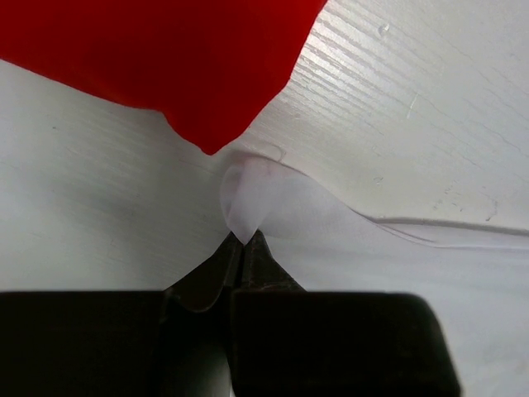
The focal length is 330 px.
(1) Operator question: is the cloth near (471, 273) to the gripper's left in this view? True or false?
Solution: false
